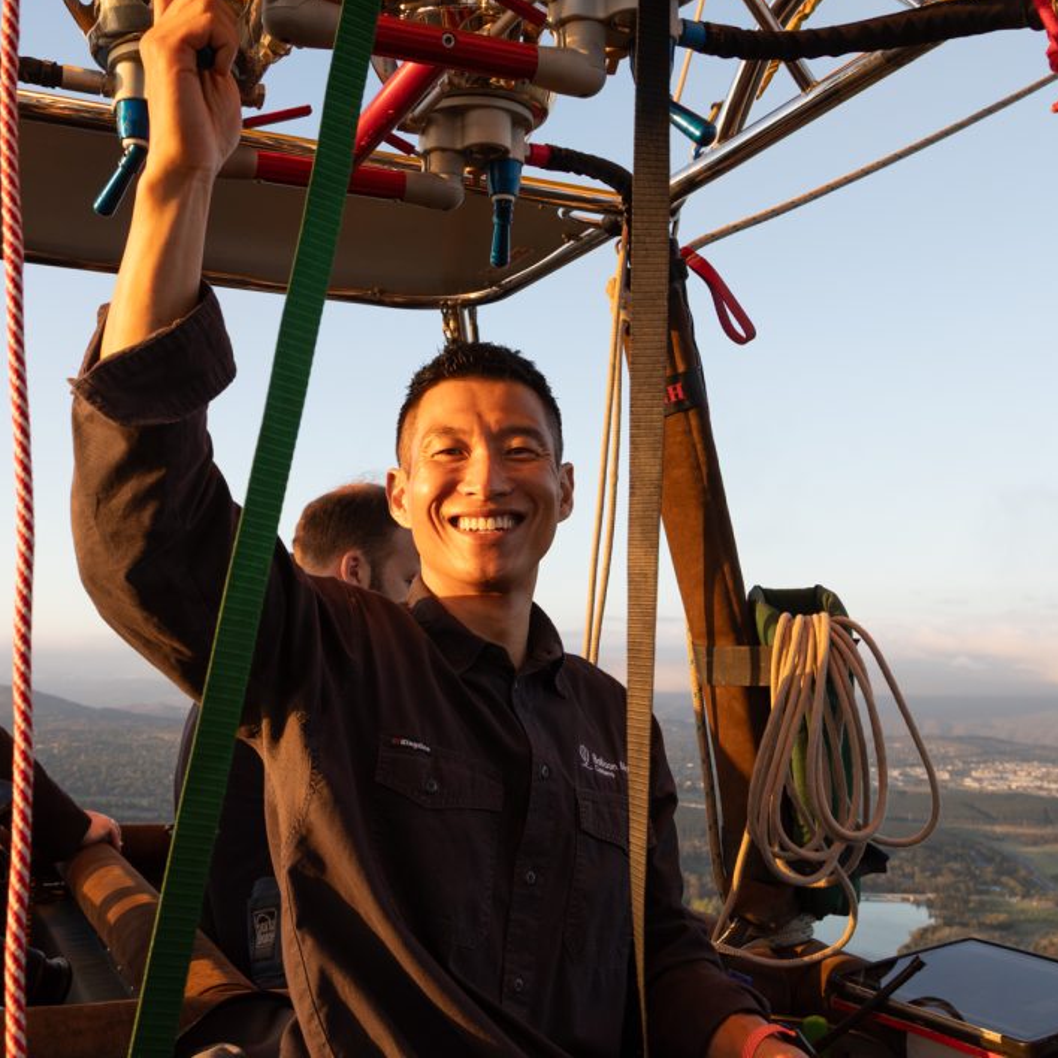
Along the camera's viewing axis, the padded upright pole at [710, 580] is 2.6 meters out.
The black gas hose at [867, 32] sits 1.8 meters from the camera.
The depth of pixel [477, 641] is 1.7 meters.
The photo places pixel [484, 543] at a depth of 1.7 meters.
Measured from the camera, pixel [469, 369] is 1.7 meters away.
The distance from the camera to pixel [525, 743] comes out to 1.6 meters.
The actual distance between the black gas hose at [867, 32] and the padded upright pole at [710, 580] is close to 1.0 meters.
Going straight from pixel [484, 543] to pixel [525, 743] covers 0.2 meters.
